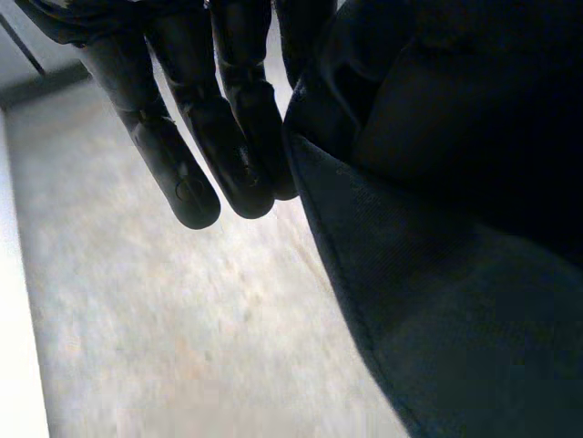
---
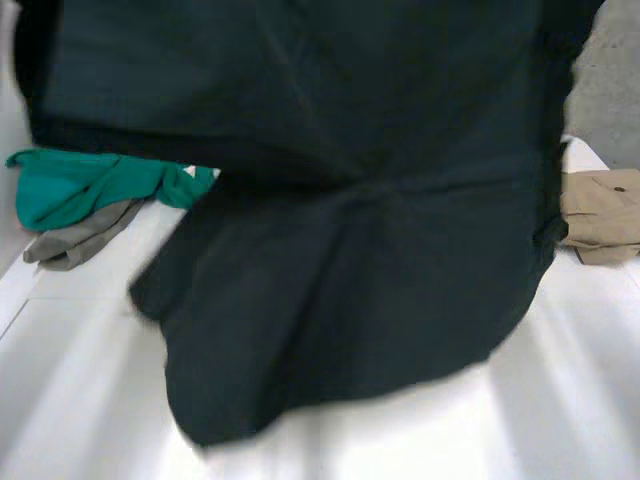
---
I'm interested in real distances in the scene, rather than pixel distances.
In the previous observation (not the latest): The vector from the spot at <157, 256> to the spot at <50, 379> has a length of 30.3 cm.
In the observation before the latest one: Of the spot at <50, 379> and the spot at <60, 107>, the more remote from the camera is the spot at <60, 107>.
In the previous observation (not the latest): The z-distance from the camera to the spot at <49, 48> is 110.2 cm.
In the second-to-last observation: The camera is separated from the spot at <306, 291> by 73.6 cm.
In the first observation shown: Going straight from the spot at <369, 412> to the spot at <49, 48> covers 133.3 cm.
